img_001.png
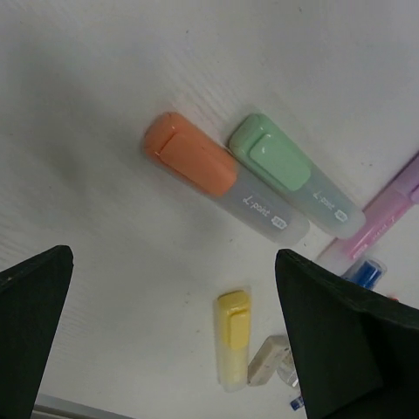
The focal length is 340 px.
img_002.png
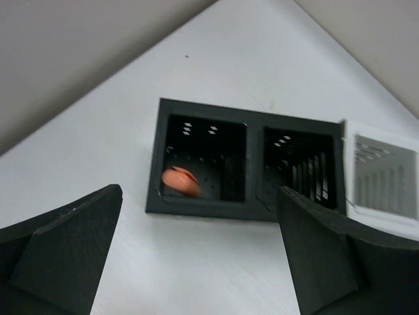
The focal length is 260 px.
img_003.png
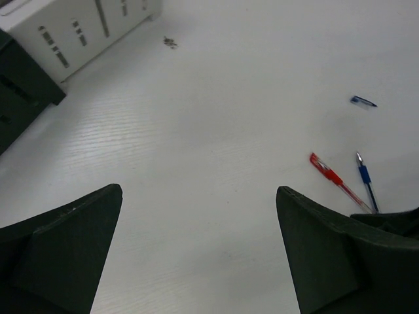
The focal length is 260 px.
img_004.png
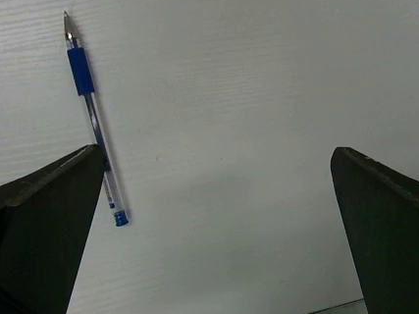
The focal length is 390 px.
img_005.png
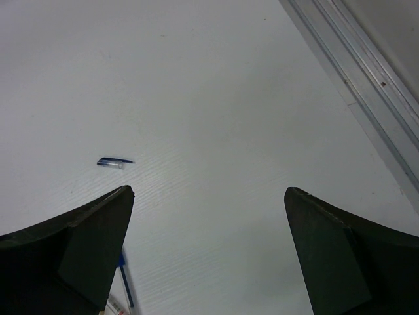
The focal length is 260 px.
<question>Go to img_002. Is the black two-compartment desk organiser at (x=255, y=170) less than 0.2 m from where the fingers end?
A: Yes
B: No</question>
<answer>A</answer>
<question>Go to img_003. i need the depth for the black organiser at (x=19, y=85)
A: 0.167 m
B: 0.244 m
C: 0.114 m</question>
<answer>B</answer>
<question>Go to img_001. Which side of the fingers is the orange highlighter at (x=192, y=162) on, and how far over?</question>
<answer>0.009 m to the right</answer>
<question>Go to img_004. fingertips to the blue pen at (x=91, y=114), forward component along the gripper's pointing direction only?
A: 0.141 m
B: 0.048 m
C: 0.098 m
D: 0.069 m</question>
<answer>D</answer>
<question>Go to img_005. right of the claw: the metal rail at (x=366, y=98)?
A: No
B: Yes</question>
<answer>B</answer>
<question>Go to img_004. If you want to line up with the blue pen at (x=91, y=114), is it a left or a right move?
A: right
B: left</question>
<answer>B</answer>
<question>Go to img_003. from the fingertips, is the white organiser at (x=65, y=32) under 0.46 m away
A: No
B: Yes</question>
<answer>B</answer>
